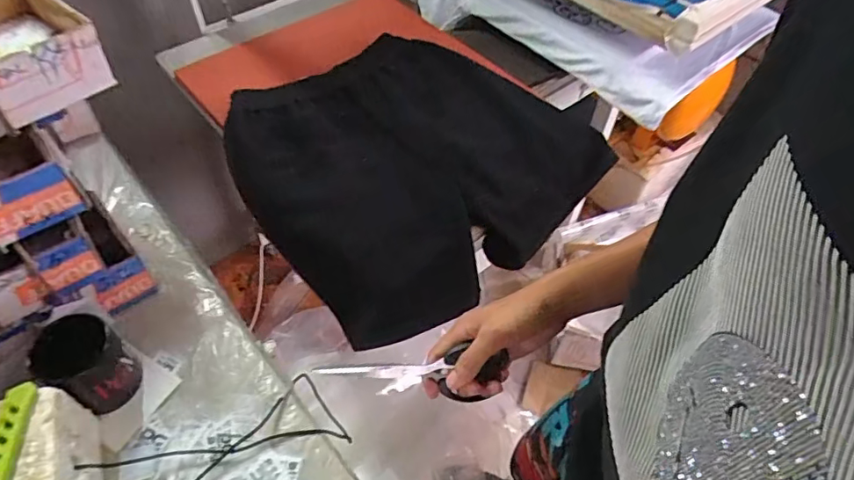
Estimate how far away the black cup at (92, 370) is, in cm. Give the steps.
Opposite edges: (38, 333), (140, 388)
True size ~ 13.2 cm
Size in pixels = sqrt((140 - 38)**2 + (388 - 333)**2) = 116 px
Focal length ~ 530 px
Depth = focal length * true size / size in pixels = 530 * 13.2 / 116 = 60.3 cm
